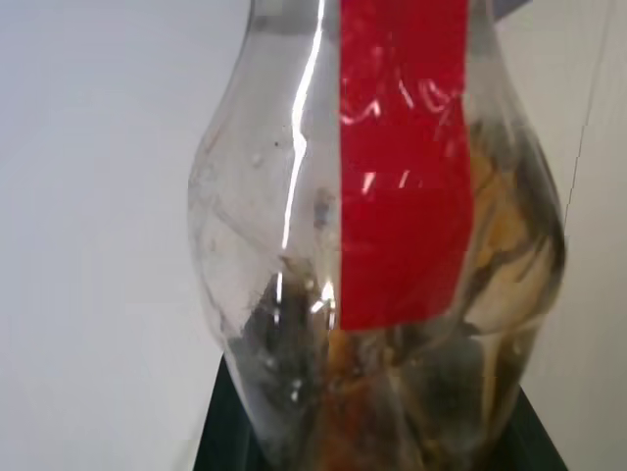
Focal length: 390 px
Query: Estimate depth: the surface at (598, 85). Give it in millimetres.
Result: It's roughly 394 millimetres from the lens.
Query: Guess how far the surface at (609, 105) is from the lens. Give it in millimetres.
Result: Roughly 378 millimetres.
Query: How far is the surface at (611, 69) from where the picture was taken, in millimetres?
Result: Roughly 388 millimetres from the viewpoint.
